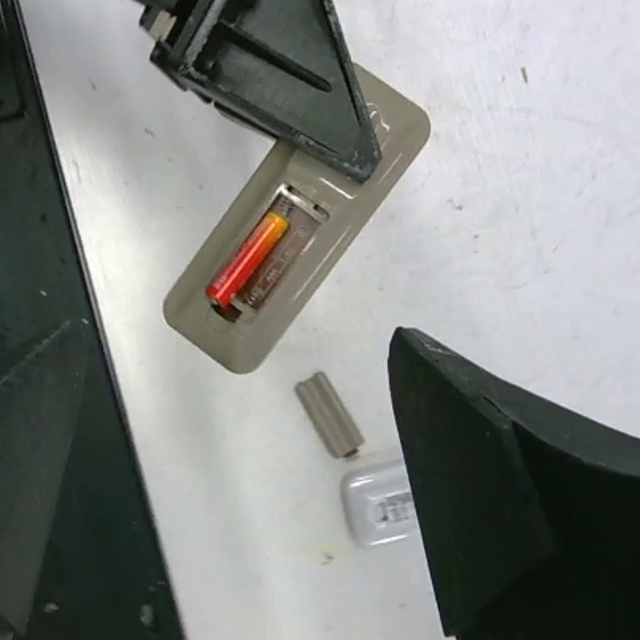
- Right or left: which way to slide the gripper toward the red-orange battery at column 272, row 227?
- Easy: right.
- How much does the wrist need to advance for the fingertips to be even with the red-orange battery at column 272, row 227? Use inches.
- 3.5 inches from the fingertips.
